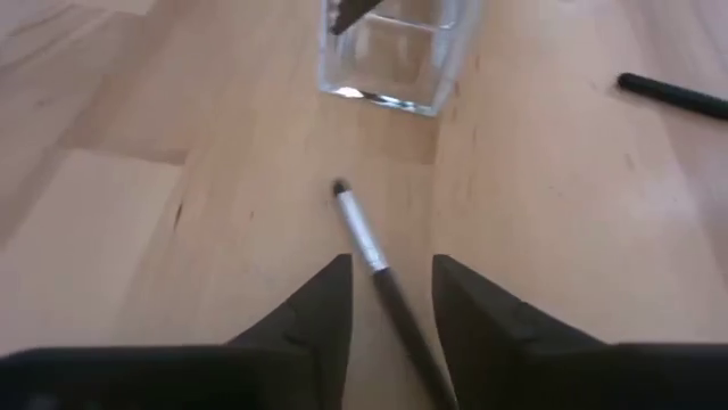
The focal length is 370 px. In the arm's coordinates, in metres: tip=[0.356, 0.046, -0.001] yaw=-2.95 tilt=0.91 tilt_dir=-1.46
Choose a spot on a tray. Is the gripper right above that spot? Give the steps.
Tray: pixel (393, 57)
Where the gripper would land: (388, 285)
Offset right in the picture ≈ 0.006 m
Offset up in the picture ≈ 0.113 m
Picture right, in the arm's axes = (cos(yaw), sin(yaw)) = (cos(-2.95), sin(-2.95)) = (-0.982, -0.190)
Picture up, in the arm's axes = (-sin(yaw), cos(yaw)) = (0.190, -0.982)
Move = offset right × picture right + offset up × picture up = 0.006 × (-0.982, -0.190) + 0.113 × (0.190, -0.982) = (0.016, -0.112) m
New position = tip + move = (0.356, 0.046) + (0.016, -0.112) = (0.372, -0.066) m
Length of the move = √(0.016² + (-0.112)²) = 0.113 m
Lined up (within 0.02 m)? 0.113 ≥ 0.02, so no
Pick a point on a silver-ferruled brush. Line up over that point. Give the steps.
Silver-ferruled brush: pixel (364, 240)
Where the gripper would land: (388, 285)
Offset right in the picture ≈ -0.008 m
Offset up in the picture ≈ 0.016 m
Picture right, in the arm's axes = (cos(yaw), sin(yaw)) = (cos(-2.95), sin(-2.95)) = (-0.982, -0.190)
Picture up, in the arm's axes = (-sin(yaw), cos(yaw)) = (0.190, -0.982)
Move = offset right × picture right + offset up × picture up = -0.008 × (-0.982, -0.190) + 0.016 × (0.190, -0.982) = (0.011, -0.014) m
New position = tip + move = (0.356, 0.046) + (0.011, -0.014) = (0.367, 0.032) m
Length of the move = √(0.011² + (-0.014)²) = 0.018 m
Lined up to begin with (within 0.02 m)? 0.018 < 0.02, so yes
